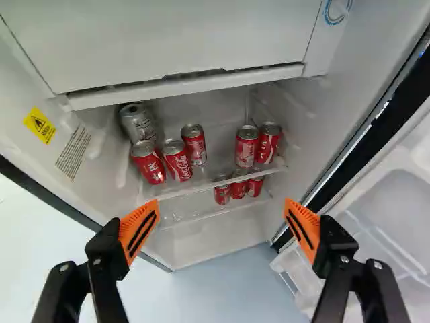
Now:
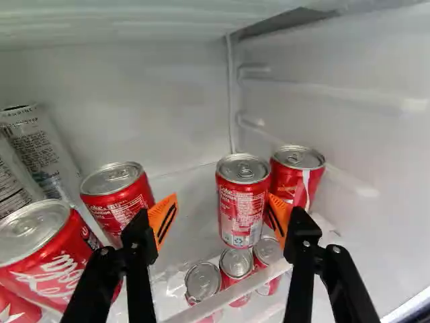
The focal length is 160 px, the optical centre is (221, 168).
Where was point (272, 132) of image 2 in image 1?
[268, 109]
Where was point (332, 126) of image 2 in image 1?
[289, 115]
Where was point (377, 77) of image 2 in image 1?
[304, 99]
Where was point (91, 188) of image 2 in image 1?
[185, 134]
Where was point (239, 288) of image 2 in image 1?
[237, 178]
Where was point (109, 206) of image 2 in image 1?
[192, 141]
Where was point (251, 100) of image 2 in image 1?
[260, 86]
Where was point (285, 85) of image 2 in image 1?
[276, 85]
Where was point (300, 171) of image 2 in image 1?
[268, 135]
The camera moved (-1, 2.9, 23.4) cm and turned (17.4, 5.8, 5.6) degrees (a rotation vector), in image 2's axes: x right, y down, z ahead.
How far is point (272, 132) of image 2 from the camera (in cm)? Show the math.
Same point in image 1: (268, 109)
Lens distortion: small
With the camera's turn undone = (268, 109) rotated by (-17.4, -5.8, -5.6) degrees = (245, 158)
Disparity in x = 245 − 272 = -27 px
Pixels from centre = 245 − 221 = 24 px
Depth = (focal length × move right − pixels from centre × move ahead) ÷ disparity = (160 × (-1) − 24 × 23.4) ÷ (-27) = (-160 − 561.6) ÷ (-27) = -721.6 ÷ (-27) = 26.7 cm
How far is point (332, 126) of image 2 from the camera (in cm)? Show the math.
Same point in image 1: (289, 115)
Lens distortion: small
With the camera's turn undone = (289, 115) rotated by (-17.4, -5.8, -5.6) degrees = (265, 161)
Disparity in x = 265 − 332 = -67 px
Pixels from centre = 265 − 221 = 44 px
Depth = (focal length × move right − pixels from centre × move ahead) ÷ disparity = (160 × (-1) − 44 × 23.4) ÷ (-67) = (-160 − 1029.6) ÷ (-67) = -1189.6 ÷ (-67) = 17.8 cm
